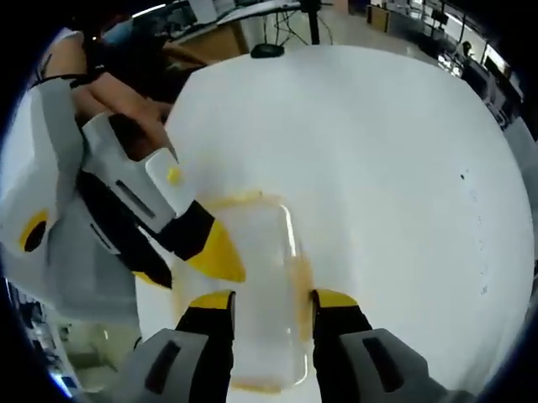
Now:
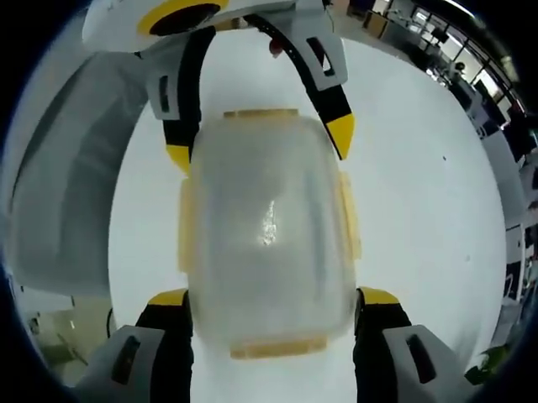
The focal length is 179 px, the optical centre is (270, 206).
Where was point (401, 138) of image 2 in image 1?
[407, 168]
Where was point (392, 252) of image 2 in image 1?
[381, 305]
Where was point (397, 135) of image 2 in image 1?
[401, 165]
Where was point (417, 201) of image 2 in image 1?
[420, 244]
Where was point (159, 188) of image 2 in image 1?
hidden
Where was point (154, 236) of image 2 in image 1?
hidden
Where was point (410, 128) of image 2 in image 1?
[419, 150]
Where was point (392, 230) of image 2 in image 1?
[384, 283]
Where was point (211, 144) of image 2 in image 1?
hidden
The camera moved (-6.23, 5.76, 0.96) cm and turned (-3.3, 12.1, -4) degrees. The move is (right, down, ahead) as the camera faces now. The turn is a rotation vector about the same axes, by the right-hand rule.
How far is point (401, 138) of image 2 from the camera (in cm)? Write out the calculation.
In image 1: (407, 168)
Lens distortion: too large to triangulate
Depth: about 22.3 cm
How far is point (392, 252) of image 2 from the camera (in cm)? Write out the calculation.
In image 1: (381, 305)
Lens distortion: too large to triangulate
Depth: about 17.4 cm
